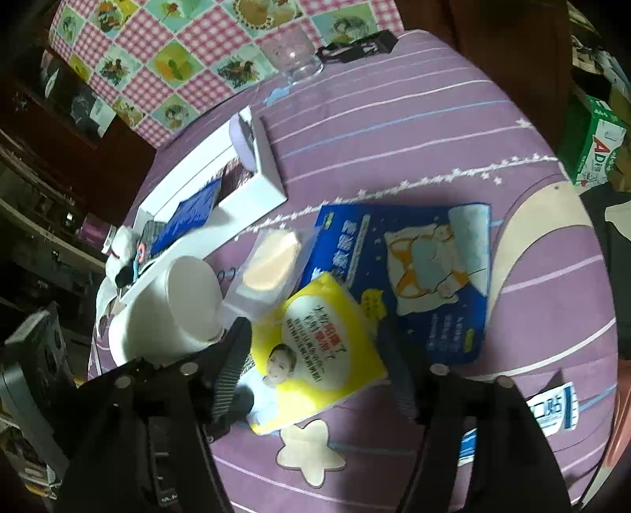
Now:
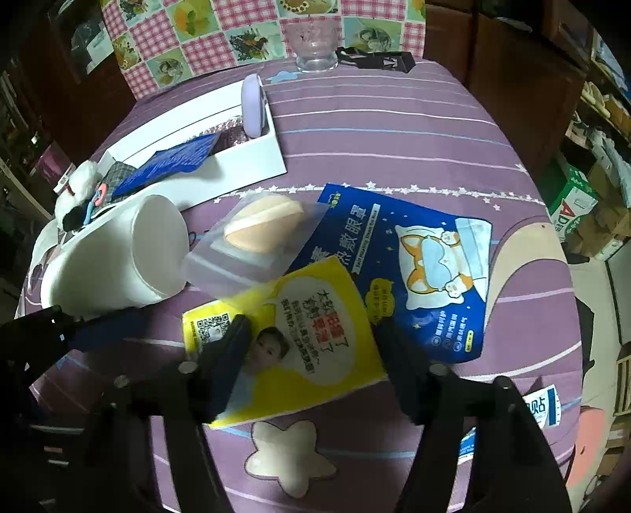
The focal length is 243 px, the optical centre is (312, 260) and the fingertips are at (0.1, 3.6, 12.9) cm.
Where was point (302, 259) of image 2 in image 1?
[303, 282]
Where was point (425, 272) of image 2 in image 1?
[416, 275]
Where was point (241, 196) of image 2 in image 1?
[254, 231]
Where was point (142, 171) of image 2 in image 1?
[169, 228]
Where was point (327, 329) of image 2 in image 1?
[326, 339]
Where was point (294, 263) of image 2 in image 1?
[296, 287]
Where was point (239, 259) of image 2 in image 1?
[256, 299]
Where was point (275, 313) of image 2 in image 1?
[281, 331]
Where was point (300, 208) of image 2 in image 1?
[296, 239]
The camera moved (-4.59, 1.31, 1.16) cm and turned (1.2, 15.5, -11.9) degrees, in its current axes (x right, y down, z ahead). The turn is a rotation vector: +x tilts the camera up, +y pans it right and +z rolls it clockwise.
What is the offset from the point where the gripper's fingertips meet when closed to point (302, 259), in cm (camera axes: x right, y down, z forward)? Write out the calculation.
Same point in image 1: (303, 282)
Lens distortion: small
With the camera's turn undone = (303, 282) rotated by (-1.2, -15.5, 11.9) degrees = (230, 279)
Parallax in x = 230 - 302 = -72 px
Pixels from centre = 230 - 312 = -82 px
Depth = (focal length · move right - pixels from centre · move ahead) / parallax = (243 · (-4.59) - (-82) · 1.16) / (-72) = (-1115.37 - (-95.12)) / (-72) = -1020.25 / (-72) = 14.2 cm
Right of the camera = (x - centre x) · depth / focal length = (302 - 312) · 14.2 / 243 = -0.6 cm
Down from the camera = (y - centre y) · depth / focal length = (259 - 260) · 14.2 / 243 = -0.1 cm
From the fingertips = (right, down, depth) - fingertips = (-0.6, -0.1, 14.2) - (0.1, 3.6, 12.9) = (-0.7, -3.7, 1.3) cm
Between the fingers? no
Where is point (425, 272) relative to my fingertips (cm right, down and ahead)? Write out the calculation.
Same point in image 1: (416, 275)
Lens distortion: small
With the camera's turn undone = (416, 275) rotated by (-1.2, -15.5, 11.9) degrees = (340, 292)
Parallax in x = 340 - 425 = -85 px
Pixels from centre = 340 - 312 = 28 px
Depth = (focal length · move right - pixels from centre · move ahead) / parallax = (243 · (-4.59) - 28 · 1.16) / (-85) = (-1115.37 - 32.48) / (-85) = -1147.85 / (-85) = 13.5 cm
Right of the camera ≈ 6.8 cm
Down from the camera ≈ 0.7 cm
From the fingertips = (right, down, depth) - fingertips = (6.8, 0.7, 13.5) - (0.1, 3.6, 12.9) = (6.7, -2.9, 0.6) cm
Between the fingers? no
